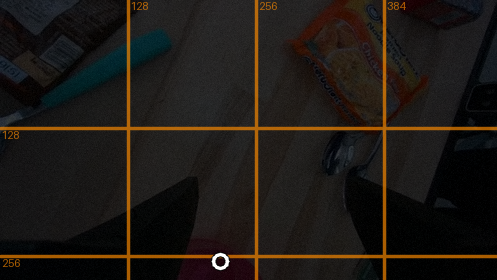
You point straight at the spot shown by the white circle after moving 4.0 cm left and 13.9 cm down.
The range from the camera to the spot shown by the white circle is 24.6 cm.
